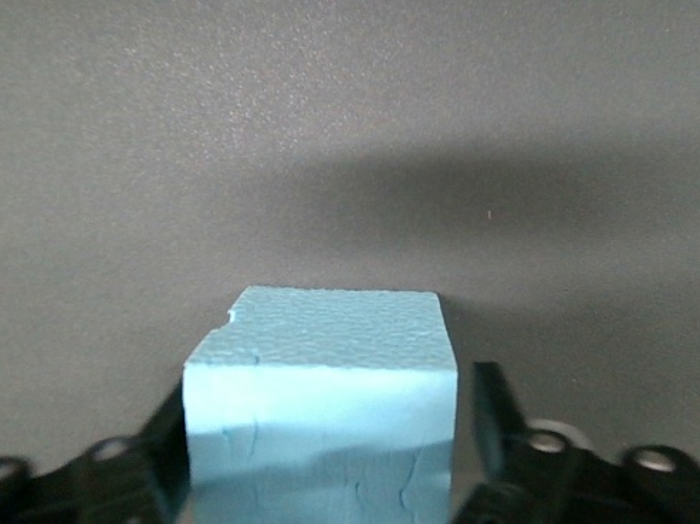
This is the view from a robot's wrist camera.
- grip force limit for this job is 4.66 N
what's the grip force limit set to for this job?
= the grip force limit is 4.66 N.
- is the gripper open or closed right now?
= open, with its fingers apart
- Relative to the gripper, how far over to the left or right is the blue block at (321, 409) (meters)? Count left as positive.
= 0.002
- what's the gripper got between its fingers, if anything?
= a light blue foam-looking block
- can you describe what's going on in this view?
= a light blue foam-looking block sits between two black gripper fingers at the bottom of the view. the surface behind it is plain grey with a fine speckled texture. a soft dark shadow falls across the grey surface, and there's some shadow on the block too.
